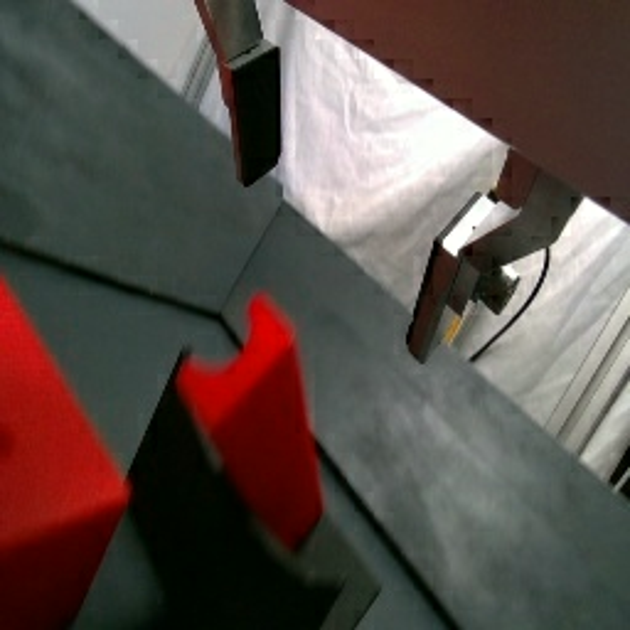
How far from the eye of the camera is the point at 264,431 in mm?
152

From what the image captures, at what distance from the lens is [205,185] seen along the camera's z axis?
50.7 cm

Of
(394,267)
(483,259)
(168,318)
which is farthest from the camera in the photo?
(394,267)

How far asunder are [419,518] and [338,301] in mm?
233

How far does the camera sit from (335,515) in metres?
0.34

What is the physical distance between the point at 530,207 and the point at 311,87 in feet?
2.49

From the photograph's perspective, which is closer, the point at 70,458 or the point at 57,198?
the point at 70,458

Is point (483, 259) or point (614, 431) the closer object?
point (483, 259)

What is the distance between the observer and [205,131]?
51.8 centimetres

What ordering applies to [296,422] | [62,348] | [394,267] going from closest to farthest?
[296,422] → [62,348] → [394,267]

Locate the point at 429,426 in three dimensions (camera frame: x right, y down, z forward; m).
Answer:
(0.132, 0.089, 0.416)

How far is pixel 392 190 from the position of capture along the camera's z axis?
0.64 m

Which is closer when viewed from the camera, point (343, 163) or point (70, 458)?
point (70, 458)

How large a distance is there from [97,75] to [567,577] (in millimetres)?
576

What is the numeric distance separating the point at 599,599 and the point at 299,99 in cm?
73.4

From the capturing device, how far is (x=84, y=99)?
0.38 m

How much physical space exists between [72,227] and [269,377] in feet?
1.03

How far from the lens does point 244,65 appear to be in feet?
0.46

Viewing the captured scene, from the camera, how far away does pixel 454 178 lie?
0.59 metres

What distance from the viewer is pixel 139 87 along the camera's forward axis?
436 mm

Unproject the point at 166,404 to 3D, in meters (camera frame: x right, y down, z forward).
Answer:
(-0.075, 0.035, 0.205)

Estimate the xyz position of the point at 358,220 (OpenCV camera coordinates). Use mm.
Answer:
(86, -125, 660)

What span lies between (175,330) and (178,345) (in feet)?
0.09
